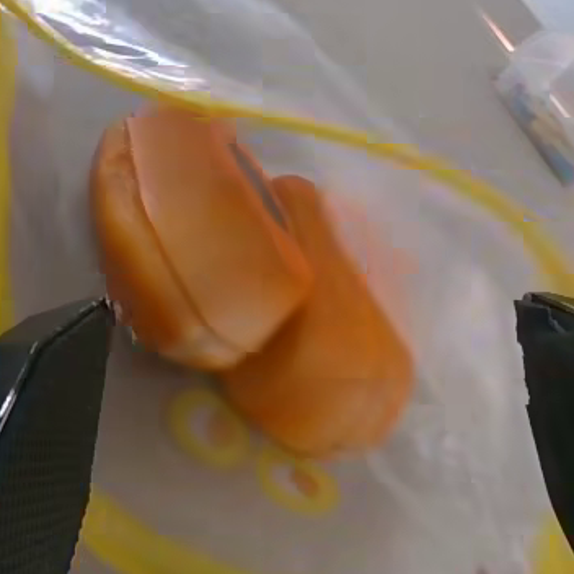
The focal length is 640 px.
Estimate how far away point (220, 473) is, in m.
0.152
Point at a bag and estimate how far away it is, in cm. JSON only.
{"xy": [173, 452], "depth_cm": 14.8}
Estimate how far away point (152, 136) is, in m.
0.156
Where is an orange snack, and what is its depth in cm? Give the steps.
Position in the image: (206, 271)
Edge pixels: (129, 117), (246, 352)
Span in the image = sqrt((246 - 129)^2 + (352 - 117)^2) = 263 px
Real span: about 6.4 cm
Distance from the camera = focal length * real span / span in the image = 640 * 6.4 / 263 = 15.6 cm
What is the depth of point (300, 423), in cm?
15.2
